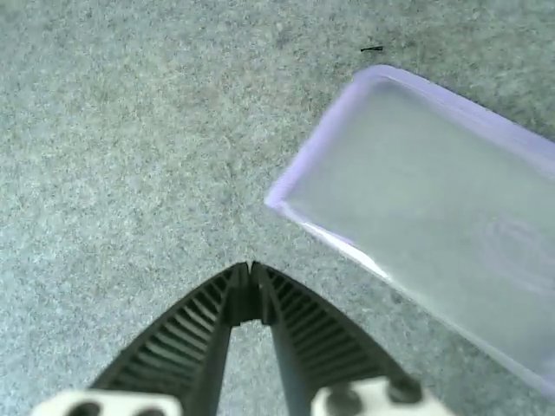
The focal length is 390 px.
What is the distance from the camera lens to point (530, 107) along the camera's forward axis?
0.223 meters

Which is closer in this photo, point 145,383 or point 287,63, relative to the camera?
point 145,383

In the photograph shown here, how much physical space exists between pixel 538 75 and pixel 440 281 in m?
0.127

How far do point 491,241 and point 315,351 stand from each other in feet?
0.577

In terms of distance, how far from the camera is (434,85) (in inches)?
8.83

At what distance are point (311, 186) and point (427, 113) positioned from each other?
0.077m

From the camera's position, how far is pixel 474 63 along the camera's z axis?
0.223 metres

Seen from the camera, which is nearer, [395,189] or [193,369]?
[193,369]

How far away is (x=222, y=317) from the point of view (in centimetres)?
10.5

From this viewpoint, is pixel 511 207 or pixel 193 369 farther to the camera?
pixel 511 207

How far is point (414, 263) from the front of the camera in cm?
22.8

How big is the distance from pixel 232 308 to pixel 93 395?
0.159 feet

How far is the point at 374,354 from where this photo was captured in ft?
0.282

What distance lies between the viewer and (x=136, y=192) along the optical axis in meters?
0.256

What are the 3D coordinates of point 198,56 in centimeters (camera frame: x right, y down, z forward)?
(-4.3, -8.9, 23.8)

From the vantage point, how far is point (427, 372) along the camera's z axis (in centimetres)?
23.2

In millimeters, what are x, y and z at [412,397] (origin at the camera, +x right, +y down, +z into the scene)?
(26, 35, 72)

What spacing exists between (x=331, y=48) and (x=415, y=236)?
12.0 centimetres

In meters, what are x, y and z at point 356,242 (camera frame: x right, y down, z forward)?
(0.051, 0.022, 0.231)

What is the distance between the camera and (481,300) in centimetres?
22.6

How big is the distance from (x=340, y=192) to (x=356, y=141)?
31 millimetres
